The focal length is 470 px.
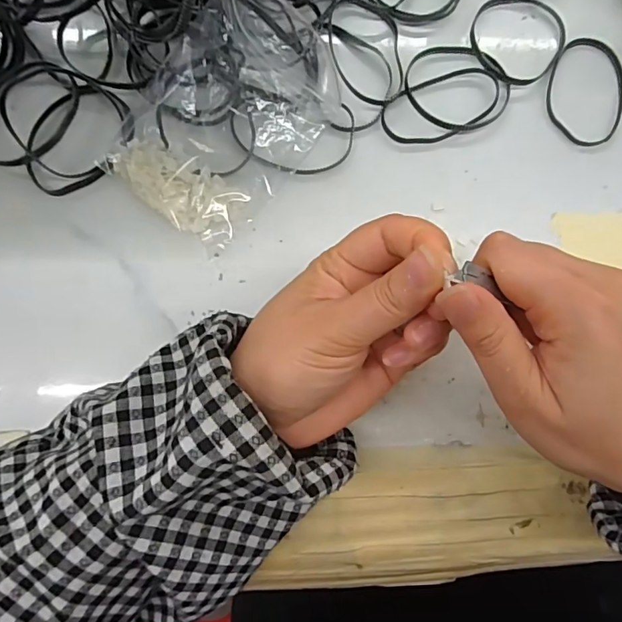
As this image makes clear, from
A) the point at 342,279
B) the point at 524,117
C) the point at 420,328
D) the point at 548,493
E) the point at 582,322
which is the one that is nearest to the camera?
the point at 582,322

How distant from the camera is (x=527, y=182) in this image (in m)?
0.275

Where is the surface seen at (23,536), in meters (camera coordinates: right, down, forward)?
(-0.114, 0.091, 0.207)

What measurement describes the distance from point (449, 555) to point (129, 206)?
0.262 metres

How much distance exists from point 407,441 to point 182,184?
0.630 feet

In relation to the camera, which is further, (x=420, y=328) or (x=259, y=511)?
(x=259, y=511)

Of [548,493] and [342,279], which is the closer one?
[342,279]

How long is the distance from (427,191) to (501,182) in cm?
4.6

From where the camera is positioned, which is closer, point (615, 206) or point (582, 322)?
point (582, 322)

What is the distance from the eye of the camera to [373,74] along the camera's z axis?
0.288m

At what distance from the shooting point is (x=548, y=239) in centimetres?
26.9

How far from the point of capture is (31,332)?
0.290 meters

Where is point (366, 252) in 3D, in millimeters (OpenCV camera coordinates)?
(25, -24, 199)

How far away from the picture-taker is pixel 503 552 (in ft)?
0.801

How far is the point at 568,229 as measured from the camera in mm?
269

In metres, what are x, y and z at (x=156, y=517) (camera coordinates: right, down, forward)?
(-0.061, 0.085, 0.201)

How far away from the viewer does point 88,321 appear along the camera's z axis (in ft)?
0.944

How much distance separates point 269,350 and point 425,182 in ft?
0.495

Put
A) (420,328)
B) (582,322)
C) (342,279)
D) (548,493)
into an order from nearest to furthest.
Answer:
(582,322) → (420,328) → (342,279) → (548,493)

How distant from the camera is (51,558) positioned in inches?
8.04

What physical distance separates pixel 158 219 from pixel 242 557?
184 millimetres

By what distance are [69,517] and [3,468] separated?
0.175ft

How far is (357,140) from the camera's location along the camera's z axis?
0.285 m
